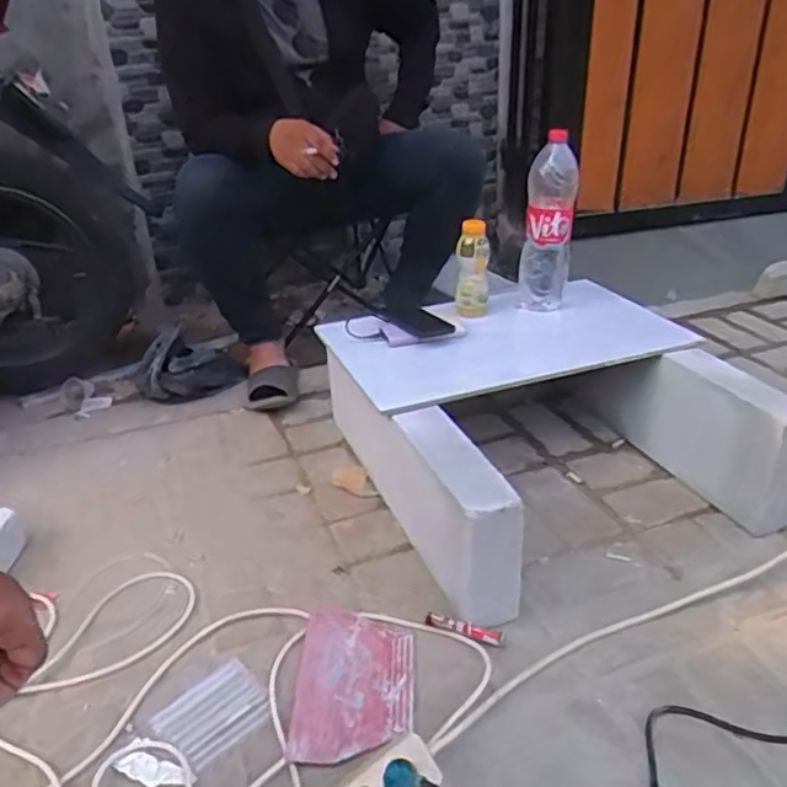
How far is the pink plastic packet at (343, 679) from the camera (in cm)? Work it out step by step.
Edges: (333, 611), (333, 765)
Physical size: about 18.8 cm
Size in the image = 765 - 611 = 154 px
Focal length: about 710 px
Depth = focal length * physical size / size in the image = 710 * 18.8 / 154 = 86.7 cm
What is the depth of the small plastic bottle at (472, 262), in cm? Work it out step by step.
Edges: (473, 218), (471, 318)
Physical size: about 18.4 cm
Size in the image = sqrt((473 - 471)^2 + (318 - 218)^2) = 100 px
Depth = focal length * physical size / size in the image = 710 * 18.4 / 100 = 130.6 cm
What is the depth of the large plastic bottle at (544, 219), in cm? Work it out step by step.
Edges: (558, 128), (539, 310)
Physical size: about 33.6 cm
Size in the image = sqrt((558 - 539)^2 + (310 - 128)^2) = 183 px
Depth = focal length * physical size / size in the image = 710 * 33.6 / 183 = 130.4 cm
